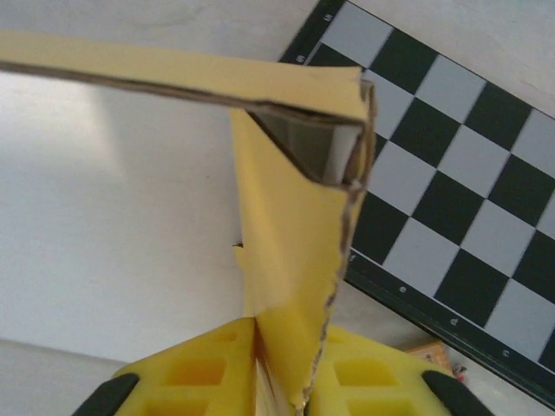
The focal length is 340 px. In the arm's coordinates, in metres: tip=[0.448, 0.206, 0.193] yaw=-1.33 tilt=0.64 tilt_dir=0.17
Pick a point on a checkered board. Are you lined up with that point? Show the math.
Checkered board: pixel (453, 244)
Going straight down, the gripper lands at: (265, 295)
Error right in the image: about 0.128 m
Error up in the image: about 0.035 m
Image right, in the arm's axes = (cos(yaw), sin(yaw)) = (cos(-1.33), sin(-1.33)) = (0.238, -0.971)
Image up, in the arm's axes = (-sin(yaw), cos(yaw)) = (0.971, 0.238)
Move = error right * image right + error up * image up = 0.128 * (0.238, -0.971) + 0.035 * (0.971, 0.238) = (0.064, -0.116) m
New position = tip + move = (0.448, 0.206) + (0.064, -0.116) = (0.512, 0.090) m
Length of the move = sqrt(0.064^2 + (-0.116)^2) = 0.132 m
Lined up (within 0.02 m)? 0.132 >= 0.02, so no
